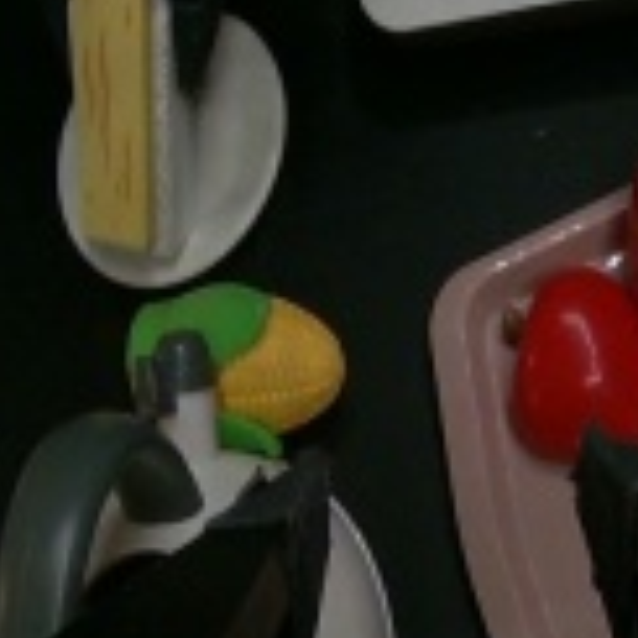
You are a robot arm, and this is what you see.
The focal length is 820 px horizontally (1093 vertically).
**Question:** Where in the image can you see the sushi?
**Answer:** <117, 75>

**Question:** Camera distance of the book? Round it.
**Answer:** This photo doesn't show any book.

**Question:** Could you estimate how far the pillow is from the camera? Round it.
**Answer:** I don't see the pillow anywhere in the frame.

